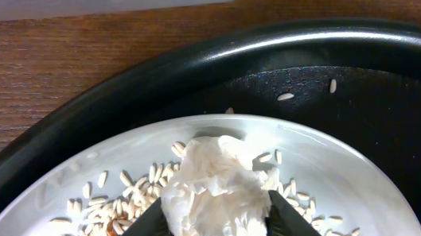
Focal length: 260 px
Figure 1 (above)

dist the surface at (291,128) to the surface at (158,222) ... 54 millimetres
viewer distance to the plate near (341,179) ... 107 millimetres
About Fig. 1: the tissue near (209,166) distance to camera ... 88 millimetres
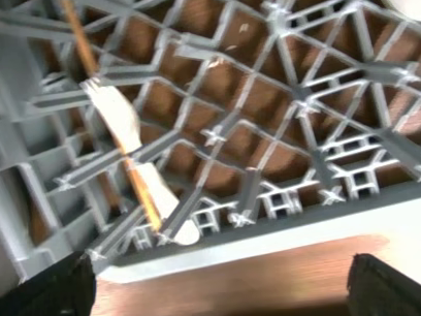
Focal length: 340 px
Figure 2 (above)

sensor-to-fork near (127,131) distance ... 266 millimetres
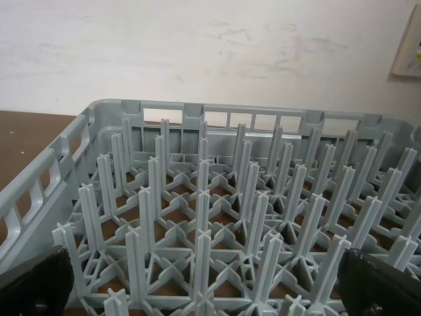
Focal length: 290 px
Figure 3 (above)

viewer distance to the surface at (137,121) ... 440 millimetres
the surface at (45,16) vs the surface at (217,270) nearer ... the surface at (217,270)
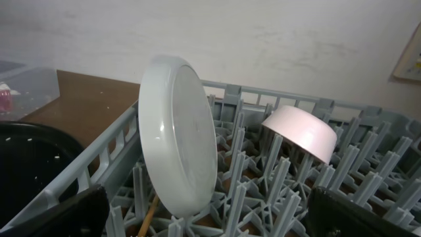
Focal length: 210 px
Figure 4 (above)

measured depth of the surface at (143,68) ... 632 millimetres
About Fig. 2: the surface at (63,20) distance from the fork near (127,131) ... 106 millimetres
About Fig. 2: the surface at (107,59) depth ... 266 millimetres
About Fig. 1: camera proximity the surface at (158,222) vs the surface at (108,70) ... the surface at (158,222)
